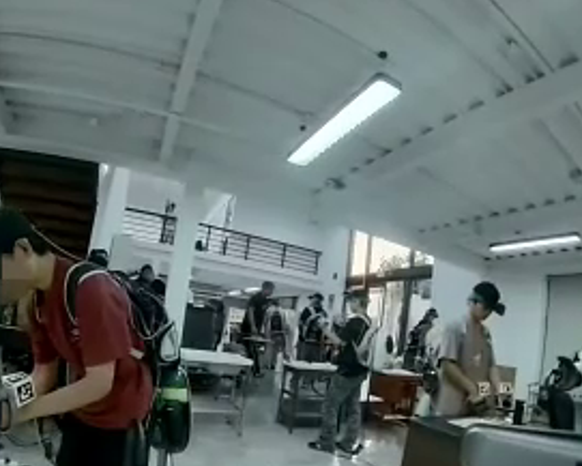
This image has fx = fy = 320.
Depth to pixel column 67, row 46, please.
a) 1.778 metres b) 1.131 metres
a)
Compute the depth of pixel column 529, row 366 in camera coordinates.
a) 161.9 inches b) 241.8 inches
a)
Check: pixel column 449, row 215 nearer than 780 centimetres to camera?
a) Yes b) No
a)
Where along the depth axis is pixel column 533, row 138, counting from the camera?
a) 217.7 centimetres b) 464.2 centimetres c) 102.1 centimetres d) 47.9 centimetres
a)
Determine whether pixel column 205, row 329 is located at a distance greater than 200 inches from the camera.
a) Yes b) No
b)
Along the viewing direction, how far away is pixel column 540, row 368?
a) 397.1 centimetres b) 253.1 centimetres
a)
